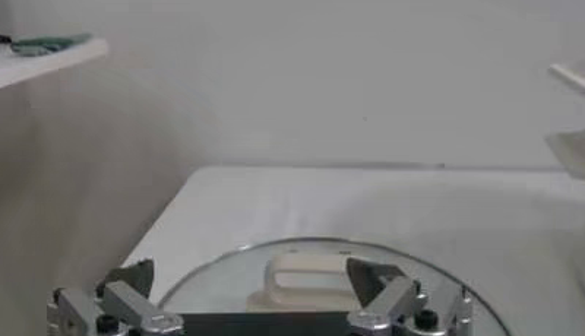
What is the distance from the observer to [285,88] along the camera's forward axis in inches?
27.60

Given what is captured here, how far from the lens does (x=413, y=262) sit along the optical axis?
491mm

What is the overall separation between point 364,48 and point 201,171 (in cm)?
29.6

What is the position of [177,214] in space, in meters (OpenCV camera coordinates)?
(-0.146, 0.058, 0.596)

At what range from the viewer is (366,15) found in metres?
0.651

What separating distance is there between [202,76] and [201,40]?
0.054 m

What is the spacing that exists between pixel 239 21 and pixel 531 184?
44.1 cm

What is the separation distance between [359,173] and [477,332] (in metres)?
0.333

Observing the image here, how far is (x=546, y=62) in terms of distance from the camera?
25.52 inches

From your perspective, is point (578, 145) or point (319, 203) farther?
point (319, 203)

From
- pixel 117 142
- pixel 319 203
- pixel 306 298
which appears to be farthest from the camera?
pixel 117 142

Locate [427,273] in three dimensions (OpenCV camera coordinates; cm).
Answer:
(12.4, 9.9, 47.2)

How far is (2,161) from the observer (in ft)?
2.644

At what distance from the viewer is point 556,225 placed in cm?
55.7

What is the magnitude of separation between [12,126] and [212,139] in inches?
14.39

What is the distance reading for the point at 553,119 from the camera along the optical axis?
67.4 cm

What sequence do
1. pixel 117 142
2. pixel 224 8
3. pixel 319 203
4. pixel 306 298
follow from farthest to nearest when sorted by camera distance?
1. pixel 117 142
2. pixel 224 8
3. pixel 319 203
4. pixel 306 298

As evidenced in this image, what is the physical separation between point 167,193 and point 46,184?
0.233 meters

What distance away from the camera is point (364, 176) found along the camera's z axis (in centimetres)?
69.3

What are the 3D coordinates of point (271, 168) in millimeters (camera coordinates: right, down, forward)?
(-34, 1, 731)

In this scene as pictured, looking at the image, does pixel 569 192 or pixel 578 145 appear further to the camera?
pixel 569 192

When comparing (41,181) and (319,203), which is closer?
(319,203)

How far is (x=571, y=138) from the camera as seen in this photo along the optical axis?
41.3cm
